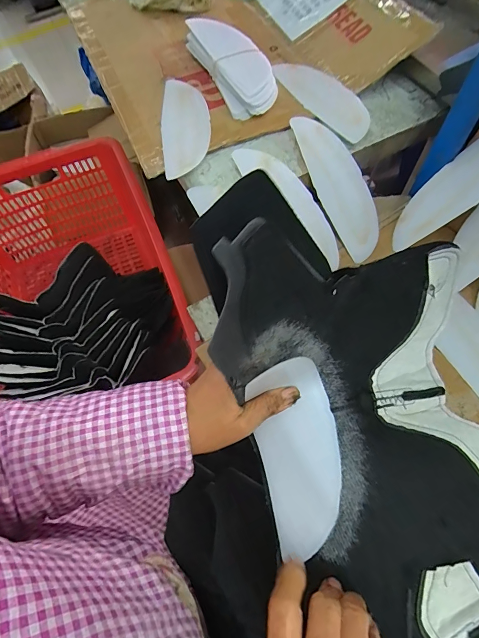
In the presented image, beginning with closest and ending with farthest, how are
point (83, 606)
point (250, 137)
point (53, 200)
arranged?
point (83, 606)
point (250, 137)
point (53, 200)

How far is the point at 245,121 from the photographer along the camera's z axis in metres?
0.547

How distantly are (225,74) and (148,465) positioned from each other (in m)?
0.566

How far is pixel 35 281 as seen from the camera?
93.8cm

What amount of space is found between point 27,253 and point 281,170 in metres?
0.740

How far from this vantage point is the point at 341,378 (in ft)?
1.065

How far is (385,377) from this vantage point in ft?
1.064

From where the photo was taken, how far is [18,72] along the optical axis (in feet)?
4.500

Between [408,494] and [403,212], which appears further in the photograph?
[403,212]

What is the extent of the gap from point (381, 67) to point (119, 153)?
52.9cm

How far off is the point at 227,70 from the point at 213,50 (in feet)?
0.148

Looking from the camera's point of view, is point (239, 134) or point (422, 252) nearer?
point (422, 252)

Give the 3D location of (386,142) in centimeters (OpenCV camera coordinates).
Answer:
(21.6, -25.9, 54.0)

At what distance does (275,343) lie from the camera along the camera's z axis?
0.270 metres

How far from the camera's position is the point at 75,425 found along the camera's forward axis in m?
0.294

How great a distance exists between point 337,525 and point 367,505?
29 mm

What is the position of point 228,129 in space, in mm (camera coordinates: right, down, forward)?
(-16, -280, 541)

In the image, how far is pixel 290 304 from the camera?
25.5 cm

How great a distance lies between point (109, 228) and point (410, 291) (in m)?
0.835

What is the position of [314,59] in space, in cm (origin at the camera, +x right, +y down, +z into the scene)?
(12.3, -42.7, 60.5)

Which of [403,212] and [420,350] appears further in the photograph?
[403,212]

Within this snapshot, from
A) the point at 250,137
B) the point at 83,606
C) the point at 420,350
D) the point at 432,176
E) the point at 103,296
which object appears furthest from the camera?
the point at 103,296

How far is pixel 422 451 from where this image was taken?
29.6cm
